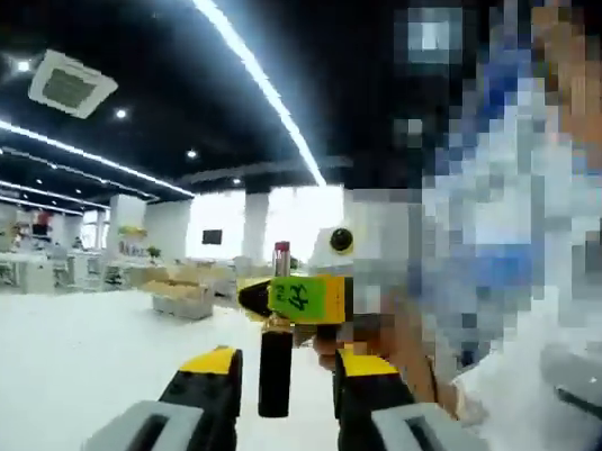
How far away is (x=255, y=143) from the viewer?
4174mm

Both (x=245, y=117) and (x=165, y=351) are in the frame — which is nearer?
(x=165, y=351)

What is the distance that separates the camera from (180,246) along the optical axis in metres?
6.27

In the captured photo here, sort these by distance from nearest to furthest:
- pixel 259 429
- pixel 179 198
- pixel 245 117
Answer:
pixel 259 429, pixel 245 117, pixel 179 198

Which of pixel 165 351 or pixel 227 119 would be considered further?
pixel 227 119

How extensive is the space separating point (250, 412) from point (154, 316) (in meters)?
0.65

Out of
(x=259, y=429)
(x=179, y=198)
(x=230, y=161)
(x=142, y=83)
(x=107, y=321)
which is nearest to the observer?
(x=259, y=429)

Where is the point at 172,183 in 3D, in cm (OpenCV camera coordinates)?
(-341.6, -115.4, 563.6)

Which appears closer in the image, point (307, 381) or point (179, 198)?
point (307, 381)

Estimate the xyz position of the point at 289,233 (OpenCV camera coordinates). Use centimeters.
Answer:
(-27.1, 19.1, 572.2)

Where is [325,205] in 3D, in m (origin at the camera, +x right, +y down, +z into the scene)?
(0.598, -0.488, 5.696)

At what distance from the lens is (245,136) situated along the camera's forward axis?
389.6cm

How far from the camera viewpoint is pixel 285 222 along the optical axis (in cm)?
582.4

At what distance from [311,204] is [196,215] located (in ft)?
11.05

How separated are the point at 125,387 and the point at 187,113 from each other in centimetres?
368.3

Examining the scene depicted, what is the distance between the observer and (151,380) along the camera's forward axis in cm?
31.2

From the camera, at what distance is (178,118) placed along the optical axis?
3105mm

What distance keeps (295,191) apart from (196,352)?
5.61m

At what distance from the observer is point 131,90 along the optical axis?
7.060 feet

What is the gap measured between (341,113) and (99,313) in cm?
353.3

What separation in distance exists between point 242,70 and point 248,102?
26.44 inches

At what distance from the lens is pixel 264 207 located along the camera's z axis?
6.06 m

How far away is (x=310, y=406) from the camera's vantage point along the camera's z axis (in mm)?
320
